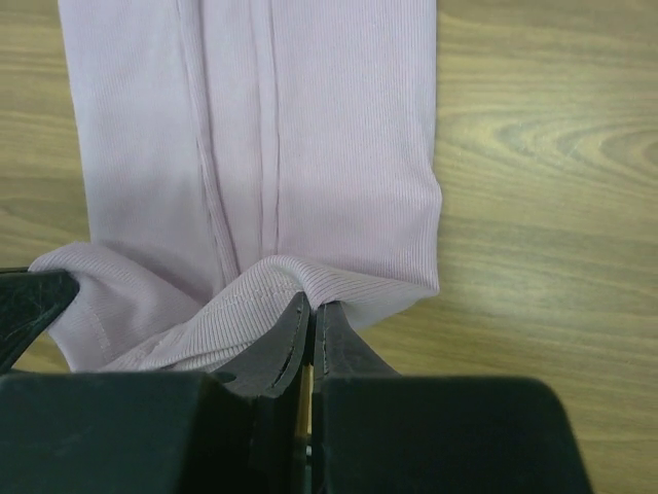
- Estimate how far from the lens the surface at [355, 319] is. (Unit: cm) Leave out the unit.
= 16.7
- Checking: how far is the surface at [261, 59] from my camera right now (cm)? Leave out the unit.
= 20.5
- Would the surface at [545, 195] be more than 27 cm from the camera in this shot?
= Nope
- Give the 3D distance separating the surface at [261, 59] and the surface at [126, 90]. (Unit: cm) Leave out the unit.
= 8.0
- At what distance from the camera does the surface at [579, 149] appear (cm)? Leave out the unit.
= 19.8
